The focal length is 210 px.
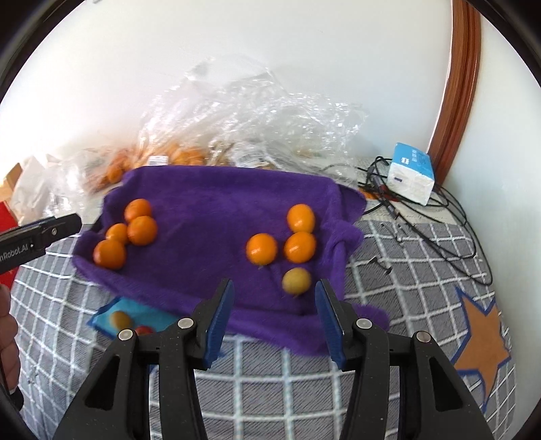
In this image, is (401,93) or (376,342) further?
(401,93)

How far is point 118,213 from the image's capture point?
253 millimetres

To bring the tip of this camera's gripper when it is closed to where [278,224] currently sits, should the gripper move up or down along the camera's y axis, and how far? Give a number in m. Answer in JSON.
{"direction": "up", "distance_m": 0.043}

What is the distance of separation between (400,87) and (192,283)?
52.4 cm

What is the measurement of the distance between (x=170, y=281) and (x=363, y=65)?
0.489 m

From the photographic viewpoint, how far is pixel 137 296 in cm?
17.1

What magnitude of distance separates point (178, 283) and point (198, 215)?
0.340 feet

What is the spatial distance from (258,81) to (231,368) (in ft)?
1.399

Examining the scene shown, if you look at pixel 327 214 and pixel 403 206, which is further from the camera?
pixel 403 206

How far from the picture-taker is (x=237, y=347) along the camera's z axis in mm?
167

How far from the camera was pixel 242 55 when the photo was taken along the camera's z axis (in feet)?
0.934

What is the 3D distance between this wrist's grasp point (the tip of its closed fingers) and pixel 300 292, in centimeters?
6.7

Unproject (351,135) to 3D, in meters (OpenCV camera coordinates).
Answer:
(0.139, -0.170, 0.331)

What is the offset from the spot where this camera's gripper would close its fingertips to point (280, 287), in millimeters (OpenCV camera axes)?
(6, 21, 75)

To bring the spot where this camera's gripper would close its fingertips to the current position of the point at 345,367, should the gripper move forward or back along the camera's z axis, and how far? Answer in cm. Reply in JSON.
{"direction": "back", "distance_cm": 6.7}

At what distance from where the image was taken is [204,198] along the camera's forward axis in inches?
11.69

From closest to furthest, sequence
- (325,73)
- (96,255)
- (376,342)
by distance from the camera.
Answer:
(376,342)
(96,255)
(325,73)

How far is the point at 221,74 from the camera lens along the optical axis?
0.308m

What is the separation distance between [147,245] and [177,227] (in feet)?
0.156

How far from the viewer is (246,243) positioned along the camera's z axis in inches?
9.47

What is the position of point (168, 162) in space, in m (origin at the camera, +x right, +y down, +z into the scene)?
(-0.187, -0.119, 0.322)

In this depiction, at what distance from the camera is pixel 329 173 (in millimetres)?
333

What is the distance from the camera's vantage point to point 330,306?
0.088 meters

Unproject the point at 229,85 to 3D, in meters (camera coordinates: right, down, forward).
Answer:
(-0.083, -0.271, 0.316)

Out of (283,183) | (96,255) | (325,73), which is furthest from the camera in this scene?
(325,73)

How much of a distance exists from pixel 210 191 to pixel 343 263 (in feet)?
0.715
